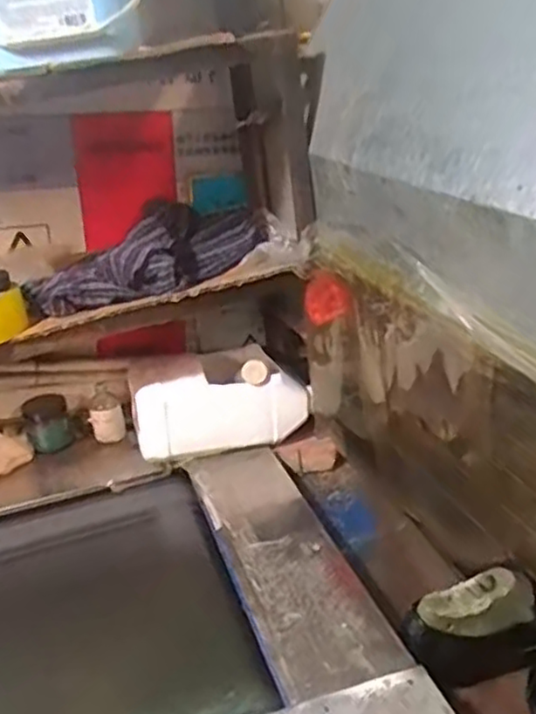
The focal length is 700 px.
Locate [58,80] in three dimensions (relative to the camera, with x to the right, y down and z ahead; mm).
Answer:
(-269, -356, 905)

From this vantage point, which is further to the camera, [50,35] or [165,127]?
[165,127]

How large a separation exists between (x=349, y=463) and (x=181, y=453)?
0.913ft

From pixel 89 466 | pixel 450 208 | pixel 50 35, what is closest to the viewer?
pixel 450 208

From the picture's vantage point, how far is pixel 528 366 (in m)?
0.59

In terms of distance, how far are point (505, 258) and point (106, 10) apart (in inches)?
22.95

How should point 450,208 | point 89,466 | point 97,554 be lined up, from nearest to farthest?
point 450,208 → point 97,554 → point 89,466

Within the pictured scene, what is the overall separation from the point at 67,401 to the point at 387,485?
22.60 inches

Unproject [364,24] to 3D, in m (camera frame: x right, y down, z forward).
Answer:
(0.111, -0.383, 0.811)

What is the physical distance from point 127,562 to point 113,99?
666 mm

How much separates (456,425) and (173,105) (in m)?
0.70

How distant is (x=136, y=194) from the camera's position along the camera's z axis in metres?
1.21

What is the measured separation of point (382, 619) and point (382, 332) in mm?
357

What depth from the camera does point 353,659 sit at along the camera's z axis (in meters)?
0.69

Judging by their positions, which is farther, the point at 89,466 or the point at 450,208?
the point at 89,466

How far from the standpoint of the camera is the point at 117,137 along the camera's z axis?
1.16m

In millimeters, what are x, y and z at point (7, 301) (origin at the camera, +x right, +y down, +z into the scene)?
(-339, -72, 909)

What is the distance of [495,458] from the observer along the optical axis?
75.7 centimetres

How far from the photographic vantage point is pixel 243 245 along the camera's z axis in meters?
1.11

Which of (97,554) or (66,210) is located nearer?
(97,554)

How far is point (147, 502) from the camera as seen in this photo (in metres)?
1.04

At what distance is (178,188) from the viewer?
3.880 feet

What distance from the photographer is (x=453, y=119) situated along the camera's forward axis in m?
0.66
